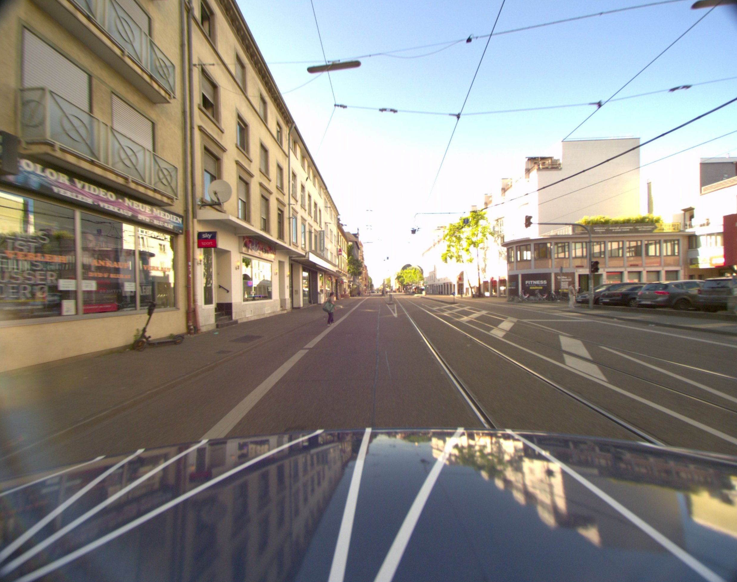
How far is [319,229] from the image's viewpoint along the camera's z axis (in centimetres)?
2835

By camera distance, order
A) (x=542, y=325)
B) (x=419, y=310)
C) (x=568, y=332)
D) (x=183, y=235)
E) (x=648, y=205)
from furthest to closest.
1. (x=648, y=205)
2. (x=419, y=310)
3. (x=542, y=325)
4. (x=568, y=332)
5. (x=183, y=235)

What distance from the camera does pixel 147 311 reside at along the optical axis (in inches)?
306

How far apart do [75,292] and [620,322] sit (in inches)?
783

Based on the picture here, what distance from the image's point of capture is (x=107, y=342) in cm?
617

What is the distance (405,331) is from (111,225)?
31.2 feet

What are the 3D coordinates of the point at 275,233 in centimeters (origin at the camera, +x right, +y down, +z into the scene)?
(-564, -346, 1647)

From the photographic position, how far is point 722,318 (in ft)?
41.2

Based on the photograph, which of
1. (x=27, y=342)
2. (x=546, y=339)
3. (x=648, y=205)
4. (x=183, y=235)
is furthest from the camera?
(x=648, y=205)

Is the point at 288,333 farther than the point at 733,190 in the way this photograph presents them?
No

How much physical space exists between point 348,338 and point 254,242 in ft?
23.7

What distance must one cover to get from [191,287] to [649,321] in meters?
19.6

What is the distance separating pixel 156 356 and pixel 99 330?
123 cm

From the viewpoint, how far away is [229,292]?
11.4 metres

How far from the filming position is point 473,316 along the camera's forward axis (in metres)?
17.2

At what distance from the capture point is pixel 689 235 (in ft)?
86.7

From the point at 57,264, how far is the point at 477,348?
975 cm

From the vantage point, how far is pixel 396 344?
852 centimetres

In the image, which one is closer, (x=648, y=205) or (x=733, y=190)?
(x=733, y=190)

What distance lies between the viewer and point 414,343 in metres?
8.82

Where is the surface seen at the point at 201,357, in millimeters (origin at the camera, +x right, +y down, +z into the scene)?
(-4212, 1676, 6845)

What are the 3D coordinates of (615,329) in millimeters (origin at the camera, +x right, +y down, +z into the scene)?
(10486, 1626, 11545)

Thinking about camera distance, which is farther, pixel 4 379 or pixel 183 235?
pixel 183 235
